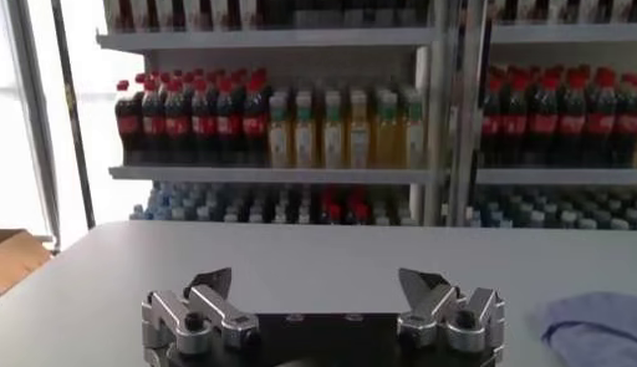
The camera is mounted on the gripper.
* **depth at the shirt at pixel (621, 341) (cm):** 38.1
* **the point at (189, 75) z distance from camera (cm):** 122.5
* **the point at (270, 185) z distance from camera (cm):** 138.8
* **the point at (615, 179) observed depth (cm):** 110.5
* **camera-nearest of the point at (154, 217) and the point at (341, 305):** point at (341, 305)
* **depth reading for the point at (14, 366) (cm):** 32.8
